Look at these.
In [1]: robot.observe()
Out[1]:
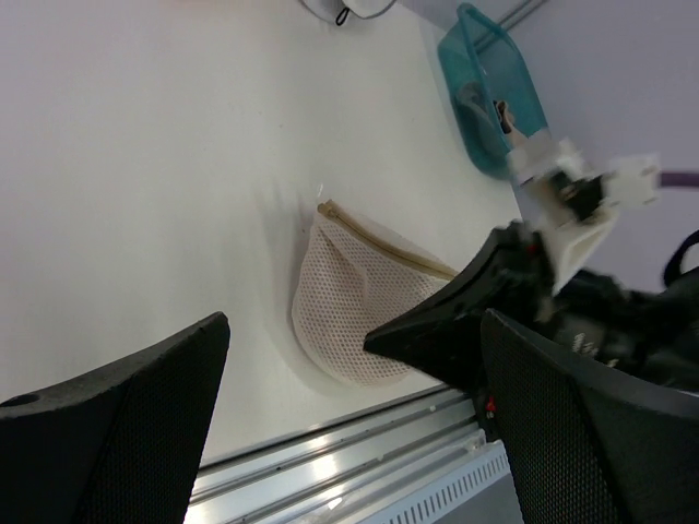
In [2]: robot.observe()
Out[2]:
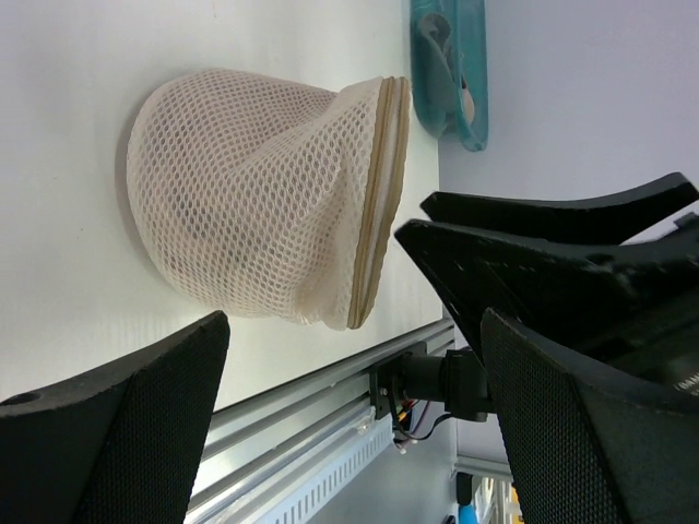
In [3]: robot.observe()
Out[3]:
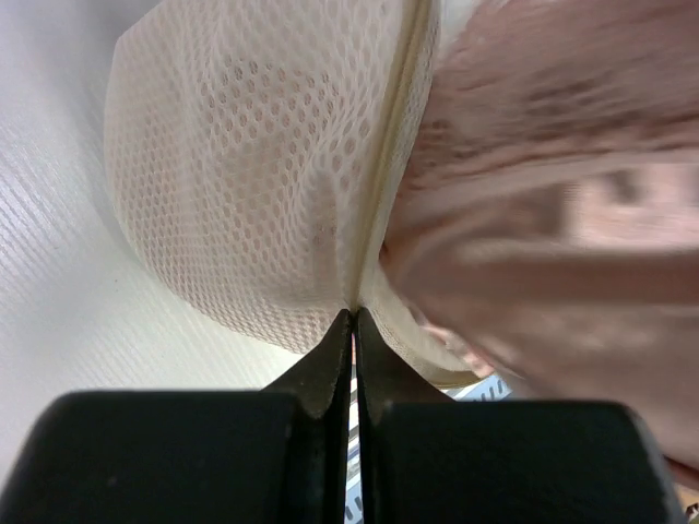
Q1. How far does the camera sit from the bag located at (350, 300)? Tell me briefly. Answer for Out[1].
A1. Roughly 426 millimeters.

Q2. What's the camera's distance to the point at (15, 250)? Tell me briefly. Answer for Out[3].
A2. That's 186 millimeters.

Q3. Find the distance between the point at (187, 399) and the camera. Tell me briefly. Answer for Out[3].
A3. Roughly 34 millimeters from the viewpoint.

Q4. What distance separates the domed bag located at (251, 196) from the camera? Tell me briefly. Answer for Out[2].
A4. I'd estimate 224 millimeters.

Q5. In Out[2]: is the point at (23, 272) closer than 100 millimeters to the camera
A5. No

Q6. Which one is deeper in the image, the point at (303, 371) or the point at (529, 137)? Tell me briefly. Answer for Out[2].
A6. The more distant is the point at (529, 137).

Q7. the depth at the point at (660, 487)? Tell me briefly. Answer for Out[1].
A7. Maybe 62 millimeters.

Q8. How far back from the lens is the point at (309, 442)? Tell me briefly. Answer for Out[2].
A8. Close to 417 millimeters.

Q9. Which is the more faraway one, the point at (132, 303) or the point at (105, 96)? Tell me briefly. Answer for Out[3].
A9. The point at (132, 303) is deeper.

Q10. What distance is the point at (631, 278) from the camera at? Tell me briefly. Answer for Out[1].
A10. The camera is 801 millimeters from the point at (631, 278).

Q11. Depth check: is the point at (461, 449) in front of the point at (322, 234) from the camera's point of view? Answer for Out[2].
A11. No

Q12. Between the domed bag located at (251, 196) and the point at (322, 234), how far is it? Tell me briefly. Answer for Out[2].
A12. Roughly 41 millimeters in a straight line.

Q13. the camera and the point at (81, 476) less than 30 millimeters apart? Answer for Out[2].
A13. No

